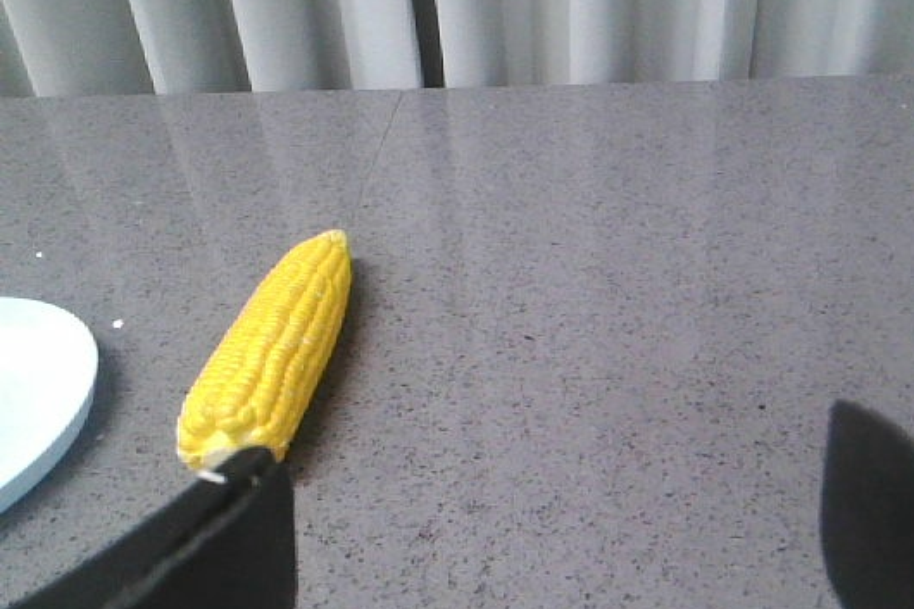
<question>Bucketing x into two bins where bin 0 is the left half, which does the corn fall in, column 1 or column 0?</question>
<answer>column 0</answer>
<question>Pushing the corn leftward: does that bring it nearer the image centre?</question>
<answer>no</answer>
